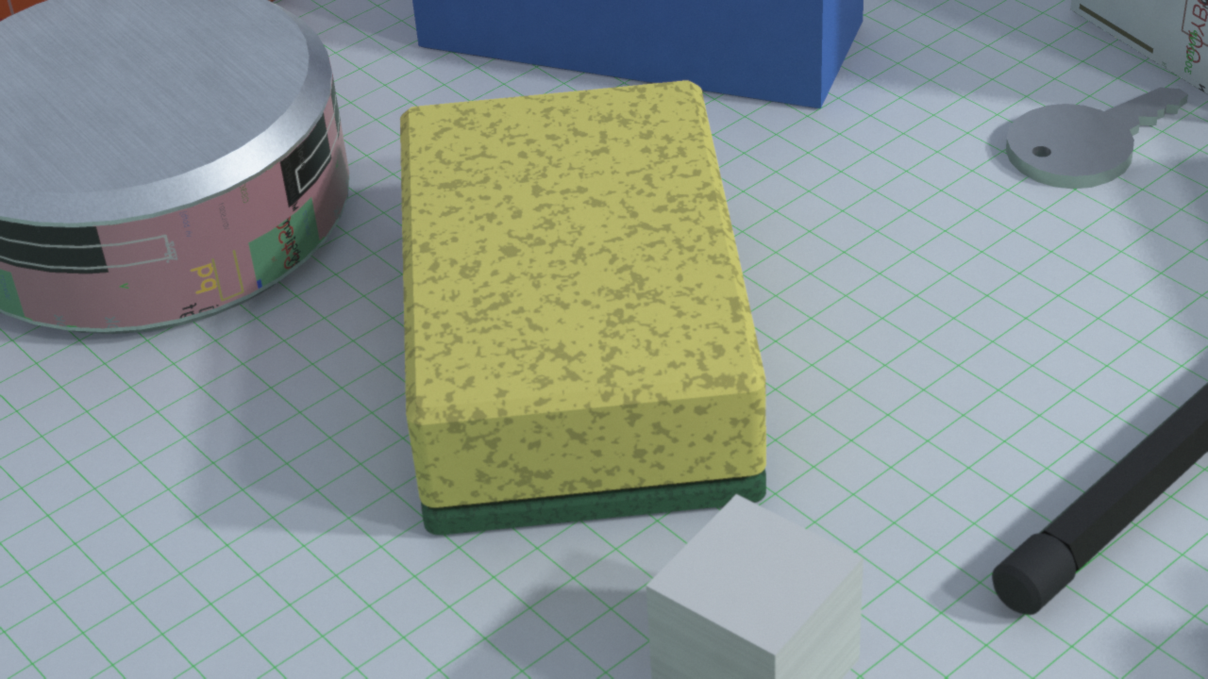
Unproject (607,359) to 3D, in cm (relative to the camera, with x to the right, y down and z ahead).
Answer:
(0.1, 0.3, 34.8)

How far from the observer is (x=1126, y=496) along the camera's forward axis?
345 millimetres

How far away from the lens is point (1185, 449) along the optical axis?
354mm

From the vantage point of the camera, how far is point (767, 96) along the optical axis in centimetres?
45.4

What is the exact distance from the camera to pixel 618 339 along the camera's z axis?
0.352 meters

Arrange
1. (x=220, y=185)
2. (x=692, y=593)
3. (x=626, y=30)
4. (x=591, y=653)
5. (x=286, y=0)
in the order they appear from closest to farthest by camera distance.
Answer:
(x=692, y=593) → (x=591, y=653) → (x=220, y=185) → (x=626, y=30) → (x=286, y=0)

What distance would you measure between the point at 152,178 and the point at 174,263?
0.057 feet

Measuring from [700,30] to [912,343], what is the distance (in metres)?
0.097

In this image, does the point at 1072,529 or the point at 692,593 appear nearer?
the point at 692,593

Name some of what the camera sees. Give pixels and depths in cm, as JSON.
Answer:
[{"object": "key", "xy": [1084, 139], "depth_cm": 43.3}]

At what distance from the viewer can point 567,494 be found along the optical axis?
0.357 meters

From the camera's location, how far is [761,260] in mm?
413

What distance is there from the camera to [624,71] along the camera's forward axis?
463mm

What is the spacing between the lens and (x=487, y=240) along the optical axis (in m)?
0.374

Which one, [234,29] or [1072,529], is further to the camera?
[234,29]

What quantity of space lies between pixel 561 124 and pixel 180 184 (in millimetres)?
74

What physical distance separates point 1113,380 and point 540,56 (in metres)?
0.158

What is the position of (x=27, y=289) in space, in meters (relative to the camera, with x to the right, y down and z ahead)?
(-0.112, -0.010, 0.398)
